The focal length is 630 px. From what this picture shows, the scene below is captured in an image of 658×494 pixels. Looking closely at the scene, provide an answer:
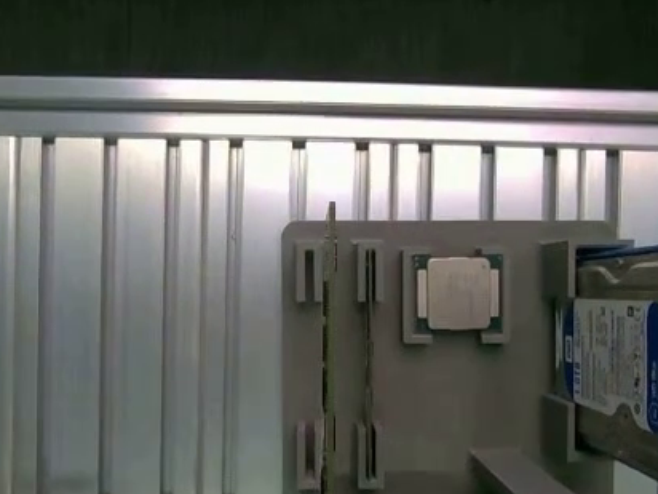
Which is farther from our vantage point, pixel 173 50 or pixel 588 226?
pixel 173 50

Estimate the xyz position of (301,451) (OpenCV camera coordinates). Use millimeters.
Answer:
(-17, 124, 372)

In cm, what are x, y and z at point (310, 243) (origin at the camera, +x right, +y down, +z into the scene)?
(-1.1, -0.1, 37.4)

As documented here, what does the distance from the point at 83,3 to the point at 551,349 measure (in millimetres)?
1193

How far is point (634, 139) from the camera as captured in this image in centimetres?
41.5

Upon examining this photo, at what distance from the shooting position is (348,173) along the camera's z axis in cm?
40.4

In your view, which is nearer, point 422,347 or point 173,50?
point 422,347

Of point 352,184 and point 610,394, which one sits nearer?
point 610,394

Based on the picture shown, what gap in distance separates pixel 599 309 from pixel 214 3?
1.131m

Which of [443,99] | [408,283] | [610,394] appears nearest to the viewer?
[610,394]

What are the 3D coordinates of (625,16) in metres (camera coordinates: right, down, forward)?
(0.597, -0.462, 1.333)

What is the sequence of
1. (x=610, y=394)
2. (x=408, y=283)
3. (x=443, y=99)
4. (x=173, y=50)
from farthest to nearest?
(x=173, y=50)
(x=443, y=99)
(x=408, y=283)
(x=610, y=394)

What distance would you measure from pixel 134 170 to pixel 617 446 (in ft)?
1.038

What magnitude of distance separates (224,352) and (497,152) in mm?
214

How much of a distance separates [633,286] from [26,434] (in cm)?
36.0

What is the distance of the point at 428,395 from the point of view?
388 millimetres

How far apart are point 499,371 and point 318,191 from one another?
6.28 inches

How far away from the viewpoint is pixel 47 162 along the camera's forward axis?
15.60 inches

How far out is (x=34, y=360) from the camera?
0.384 metres

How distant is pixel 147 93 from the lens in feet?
1.308

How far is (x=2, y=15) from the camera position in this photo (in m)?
1.240

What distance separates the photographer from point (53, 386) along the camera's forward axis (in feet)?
1.259

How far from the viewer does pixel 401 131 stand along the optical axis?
0.408 metres
